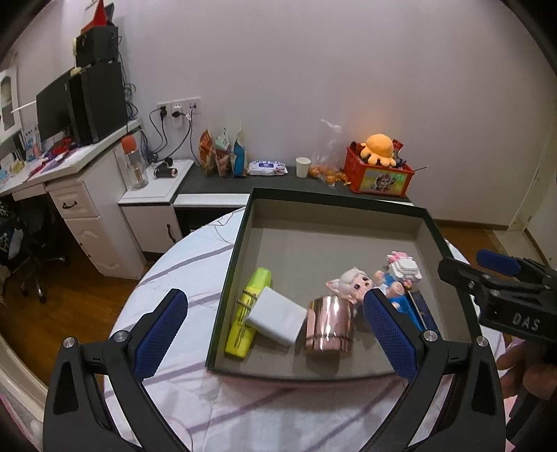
Please identify which of the spot at pixel (111,236) and the spot at pixel (322,282) is nearest the camera.
spot at pixel (322,282)
Estimate the camera's range to the spot at pixel (181,151). [meters] Roughly is fine.
1.07
dist the spot at pixel (158,225) to the spot at pixel (199,223)? [meters] Roughly is fine.
0.21
I want to know how far the spot at pixel (158,225) is from the camera. [meters] Roughly is fine.
0.93
what is distance of the spot at pixel (150,99) to the camera
[meters] Roughly is fine.
0.85
